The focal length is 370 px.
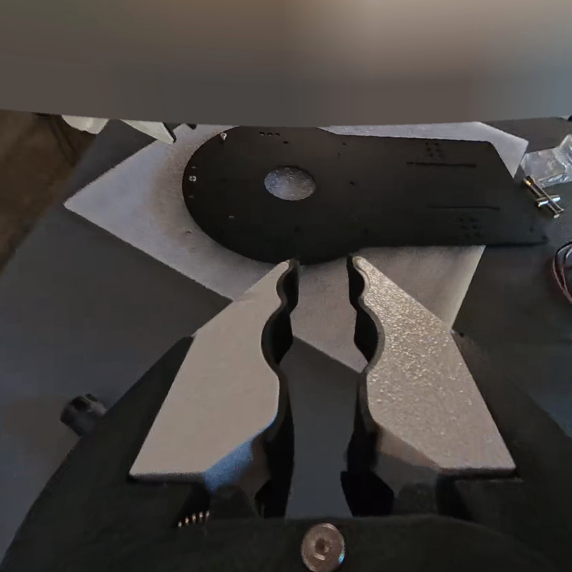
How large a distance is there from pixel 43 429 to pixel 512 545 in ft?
0.718

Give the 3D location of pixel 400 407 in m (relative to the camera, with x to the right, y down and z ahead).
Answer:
(0.024, 0.025, 0.072)

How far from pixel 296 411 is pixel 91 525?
15.1 centimetres

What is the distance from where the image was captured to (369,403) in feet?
0.242

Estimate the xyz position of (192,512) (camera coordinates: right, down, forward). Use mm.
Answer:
(-15, 38, 63)

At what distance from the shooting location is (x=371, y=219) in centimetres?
27.5

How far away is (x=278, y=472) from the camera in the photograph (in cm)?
18.3

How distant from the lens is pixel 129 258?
261mm

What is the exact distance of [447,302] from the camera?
0.237 metres

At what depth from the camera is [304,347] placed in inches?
8.78

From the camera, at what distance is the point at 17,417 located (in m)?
0.204

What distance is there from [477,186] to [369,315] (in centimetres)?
26.7

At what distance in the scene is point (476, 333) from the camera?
0.229 metres

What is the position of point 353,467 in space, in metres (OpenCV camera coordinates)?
(0.038, 0.095, 0.185)

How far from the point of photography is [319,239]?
26.2 centimetres
